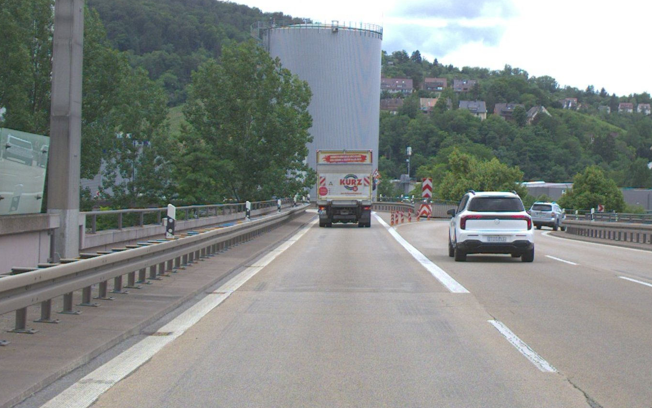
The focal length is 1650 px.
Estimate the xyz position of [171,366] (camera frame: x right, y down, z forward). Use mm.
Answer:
(-1351, 1407, 14405)

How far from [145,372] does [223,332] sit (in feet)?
14.2

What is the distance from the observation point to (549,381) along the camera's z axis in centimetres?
1341

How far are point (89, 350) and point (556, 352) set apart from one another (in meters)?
4.49

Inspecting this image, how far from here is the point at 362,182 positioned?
244ft

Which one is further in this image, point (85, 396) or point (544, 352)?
point (544, 352)

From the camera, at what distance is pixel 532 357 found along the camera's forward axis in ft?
50.8

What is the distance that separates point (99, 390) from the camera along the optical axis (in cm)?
1251

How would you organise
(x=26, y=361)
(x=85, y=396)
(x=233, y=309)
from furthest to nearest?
(x=233, y=309), (x=26, y=361), (x=85, y=396)

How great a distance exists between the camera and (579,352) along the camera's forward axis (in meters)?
15.9

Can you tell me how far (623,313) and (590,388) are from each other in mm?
8827

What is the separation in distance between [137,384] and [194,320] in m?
6.83

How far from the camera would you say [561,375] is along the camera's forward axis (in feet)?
45.6

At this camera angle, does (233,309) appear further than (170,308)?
Yes

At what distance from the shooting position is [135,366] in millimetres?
14368

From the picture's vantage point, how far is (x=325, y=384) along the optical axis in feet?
43.2

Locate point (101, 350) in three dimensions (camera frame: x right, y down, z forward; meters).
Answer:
(-2.03, 1.31, 14.98)

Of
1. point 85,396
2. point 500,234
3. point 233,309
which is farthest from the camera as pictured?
point 500,234

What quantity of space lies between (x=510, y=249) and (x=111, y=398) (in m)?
26.4

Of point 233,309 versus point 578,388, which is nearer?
point 578,388

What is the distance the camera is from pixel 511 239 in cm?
3759

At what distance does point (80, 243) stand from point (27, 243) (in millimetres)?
2827

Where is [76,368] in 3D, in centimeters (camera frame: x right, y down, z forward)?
(-202, 132, 1338)
